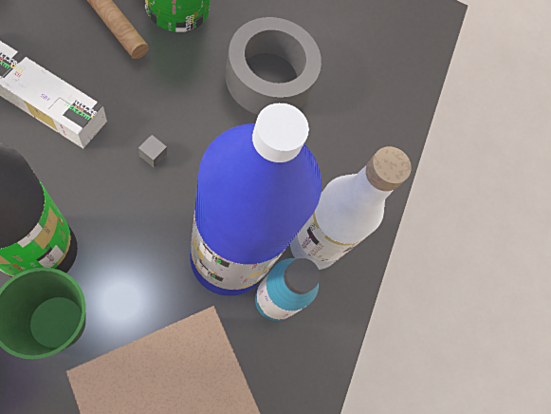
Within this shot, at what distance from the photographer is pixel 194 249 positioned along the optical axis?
48.4 centimetres

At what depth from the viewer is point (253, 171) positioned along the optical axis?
1.029ft

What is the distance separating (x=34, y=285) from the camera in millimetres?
486

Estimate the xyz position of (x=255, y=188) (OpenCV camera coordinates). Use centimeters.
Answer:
(-1.2, -1.2, 32.0)

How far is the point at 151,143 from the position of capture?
1.913 ft

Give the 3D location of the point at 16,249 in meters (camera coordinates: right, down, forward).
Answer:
(-0.207, 0.034, 0.410)

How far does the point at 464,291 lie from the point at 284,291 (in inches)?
40.16

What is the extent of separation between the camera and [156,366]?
453 mm

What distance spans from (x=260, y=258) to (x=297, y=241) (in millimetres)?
162

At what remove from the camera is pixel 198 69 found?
25.65 inches

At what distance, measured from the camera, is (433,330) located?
130.5cm

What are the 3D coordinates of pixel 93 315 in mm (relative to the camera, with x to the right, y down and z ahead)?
(-189, 113, 533)

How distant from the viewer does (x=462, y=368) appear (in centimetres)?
128.6

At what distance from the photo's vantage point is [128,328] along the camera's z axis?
0.536 m
